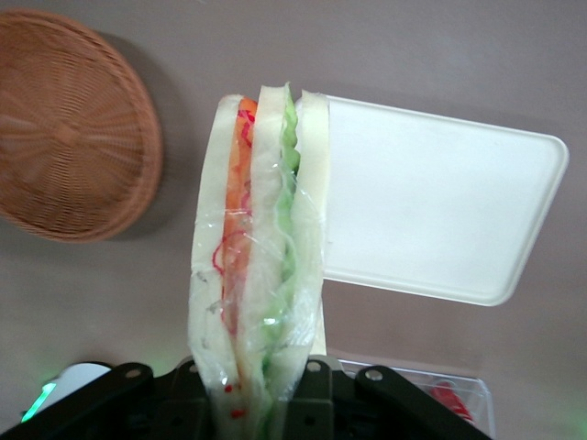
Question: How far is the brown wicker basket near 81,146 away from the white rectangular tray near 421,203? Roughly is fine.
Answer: 50 centimeters.

